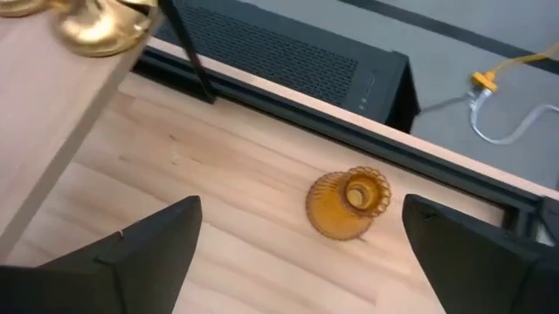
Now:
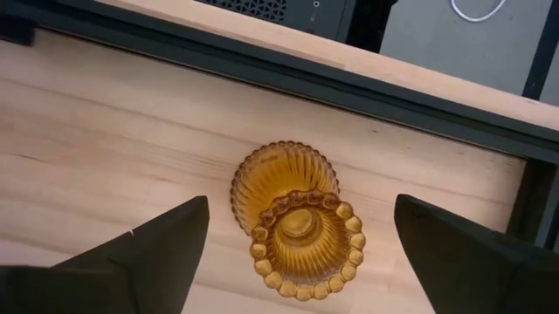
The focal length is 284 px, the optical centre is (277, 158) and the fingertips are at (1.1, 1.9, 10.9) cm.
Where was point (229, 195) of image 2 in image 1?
[305, 199]
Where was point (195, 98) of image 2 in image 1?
[295, 142]
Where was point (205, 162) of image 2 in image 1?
[294, 178]
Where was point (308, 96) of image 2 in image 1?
[365, 147]
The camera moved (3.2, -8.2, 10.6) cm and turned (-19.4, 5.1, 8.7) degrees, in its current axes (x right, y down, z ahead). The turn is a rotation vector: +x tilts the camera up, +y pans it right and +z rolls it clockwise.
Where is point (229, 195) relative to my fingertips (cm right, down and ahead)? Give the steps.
Same point in image 1: (305, 199)
Lens distortion: small
Corrected for the turn = (305, 199) rotated by (19.4, -5.1, -8.7) degrees = (278, 99)
Parallax in y = 99 - 195 = -96 px
Pixels from centre = 99 - 158 = -59 px
Depth = (focal length * move down - pixels from centre * move ahead) / parallax = (284 * (-8.2) - (-59) * 10.6) / (-96) = (-2328.8 - (-625.4)) / (-96) = -1703.4 / (-96) = 17.7 cm
Right of the camera = (x - centre x) * depth / focal length = (229 - 277) * 17.7 / 284 = -3.0 cm
Down from the camera = (y - centre y) * depth / focal length = (195 - 158) * 17.7 / 284 = 2.3 cm
From the fingertips = (right, down, depth) - fingertips = (-3.0, 2.3, 17.7) - (1.1, 1.9, 10.9) = (-4.1, 0.4, 6.8) cm
Would the fingertips close on that exact spot? no
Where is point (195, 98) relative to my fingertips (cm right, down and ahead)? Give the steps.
Same point in image 1: (295, 142)
Lens distortion: small
Corrected for the turn = (295, 142) rotated by (19.4, -5.1, -8.7) degrees = (259, 39)
Parallax in x = 259 - 195 = 64 px
Pixels from centre = 259 - 277 = -18 px
Depth = (focal length * move right - pixels from centre * move ahead) / parallax = (284 * 3.2 - (-18) * 10.6) / 64 = (908.8 - (-190.8)) / 64 = 1099.6 / 64 = 17.2 cm
Right of the camera = (x - centre x) * depth / focal length = (195 - 277) * 17.2 / 284 = -5.0 cm
Down from the camera = (y - centre y) * depth / focal length = (98 - 158) * 17.2 / 284 = -3.6 cm
From the fingertips = (right, down, depth) - fingertips = (-5.0, -3.6, 17.2) - (1.1, 1.9, 10.9) = (-6.1, -5.5, 6.3) cm
Would the fingertips close on that exact spot? no
